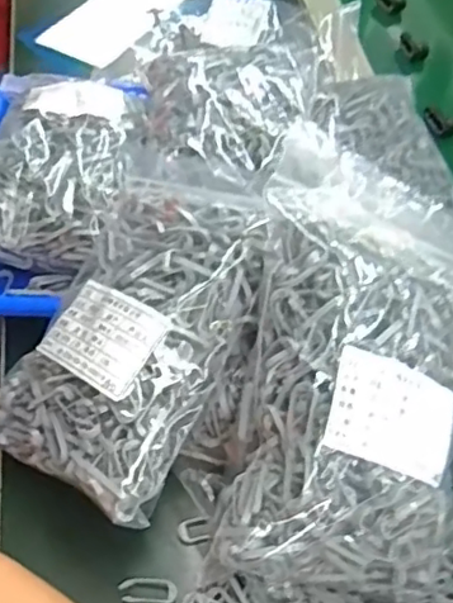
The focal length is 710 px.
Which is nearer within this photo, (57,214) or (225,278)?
(225,278)

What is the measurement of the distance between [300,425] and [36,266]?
0.759ft

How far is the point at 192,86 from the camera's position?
534mm

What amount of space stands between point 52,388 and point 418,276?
0.652 feet

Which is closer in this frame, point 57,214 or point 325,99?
point 57,214

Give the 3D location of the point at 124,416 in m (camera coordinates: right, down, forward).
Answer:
(-0.053, 0.060, 0.358)

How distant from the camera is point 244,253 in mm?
388

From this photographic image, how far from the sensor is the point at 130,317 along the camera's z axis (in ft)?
1.21

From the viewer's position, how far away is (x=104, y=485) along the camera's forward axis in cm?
34.7

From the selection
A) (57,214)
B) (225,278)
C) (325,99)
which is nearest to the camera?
(225,278)

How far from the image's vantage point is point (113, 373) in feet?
1.18

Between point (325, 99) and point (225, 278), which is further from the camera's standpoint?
point (325, 99)

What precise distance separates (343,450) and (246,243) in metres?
0.12

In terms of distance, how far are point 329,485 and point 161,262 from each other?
0.500 feet

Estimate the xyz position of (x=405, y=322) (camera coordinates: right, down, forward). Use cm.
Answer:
(8.8, 1.2, 36.1)

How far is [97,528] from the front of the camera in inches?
16.24

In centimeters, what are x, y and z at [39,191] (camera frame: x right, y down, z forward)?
(-12.5, -7.1, 47.6)

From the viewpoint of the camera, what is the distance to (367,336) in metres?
0.35

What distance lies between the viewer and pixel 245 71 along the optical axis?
0.54 m

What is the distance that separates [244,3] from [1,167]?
1.075 ft

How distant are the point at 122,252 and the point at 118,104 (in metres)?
0.17

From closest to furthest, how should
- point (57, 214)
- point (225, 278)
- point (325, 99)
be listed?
1. point (225, 278)
2. point (57, 214)
3. point (325, 99)

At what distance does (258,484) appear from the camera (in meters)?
0.34
